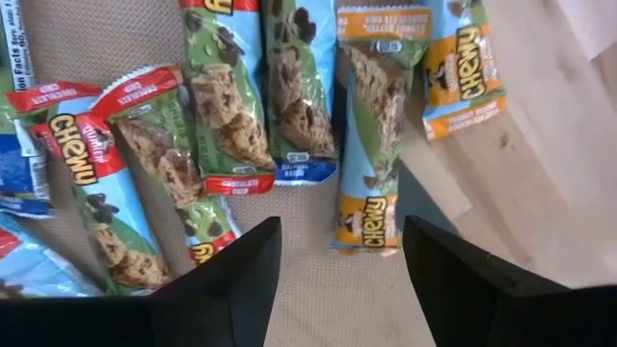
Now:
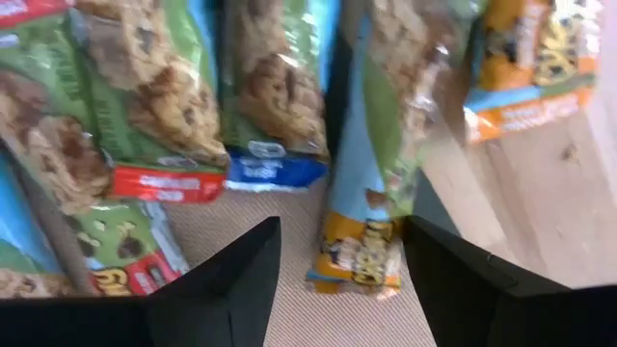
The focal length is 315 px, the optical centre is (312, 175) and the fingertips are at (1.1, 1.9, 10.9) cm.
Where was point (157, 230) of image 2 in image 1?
[229, 218]
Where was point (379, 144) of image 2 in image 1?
[367, 146]
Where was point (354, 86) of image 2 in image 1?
[349, 112]
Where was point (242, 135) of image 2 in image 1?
[282, 149]
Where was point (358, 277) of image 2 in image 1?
[366, 241]
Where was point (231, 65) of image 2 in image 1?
[273, 108]
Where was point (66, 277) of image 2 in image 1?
[163, 257]
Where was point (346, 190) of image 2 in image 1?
[351, 178]
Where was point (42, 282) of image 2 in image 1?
[155, 261]
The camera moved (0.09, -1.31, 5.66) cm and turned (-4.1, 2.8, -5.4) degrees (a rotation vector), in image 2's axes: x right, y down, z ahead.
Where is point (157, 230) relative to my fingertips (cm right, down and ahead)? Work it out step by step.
Match in image 1: (229, 218)
Lens distortion: small
Without the rotation = (229, 218) rotated by (4.1, -2.8, 5.4) degrees = (210, 187)
Shift in x = 210 - 157 = 53 px
Pixels from centre = 210 - 312 = -102 px
Depth = (focal length * move right - pixels from centre * move ahead) / shift = (315 * 0.09 - (-102) * 5.66) / 53 = (28.35 - (-577.32)) / 53 = 605.67 / 53 = 11.4 cm
Right of the camera = (x - centre x) * depth / focal length = (157 - 312) * 11.4 / 315 = -5.6 cm
Down from the camera = (y - centre y) * depth / focal length = (230 - 175) * 11.4 / 315 = 2.0 cm
From the fingertips = (right, down, depth) - fingertips = (-5.6, 2.0, 11.4) - (1.1, 1.9, 10.9) = (-6.7, 0.1, 0.5) cm
Would the fingertips close on that exact spot? no
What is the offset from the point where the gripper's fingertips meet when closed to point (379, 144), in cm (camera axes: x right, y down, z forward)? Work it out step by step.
Match in image 1: (367, 146)
Lens distortion: small
Without the rotation = (367, 146) rotated by (4.1, -2.8, 5.4) degrees = (355, 128)
Shift in x = 355 - 379 = -24 px
Pixels from centre = 355 - 312 = 43 px
Depth = (focal length * move right - pixels from centre * move ahead) / shift = (315 * 0.09 - 43 * 5.66) / (-24) = (28.35 - 243.38) / (-24) = -215.03 / (-24) = 9.0 cm
Right of the camera = (x - centre x) * depth / focal length = (379 - 312) * 9.0 / 315 = 1.9 cm
Down from the camera = (y - centre y) * depth / focal length = (144 - 175) * 9.0 / 315 = -0.9 cm
From the fingertips = (right, down, depth) - fingertips = (1.9, -0.9, 9.0) - (1.1, 1.9, 10.9) = (0.8, -2.8, -1.9) cm
Would the fingertips close on that exact spot? no
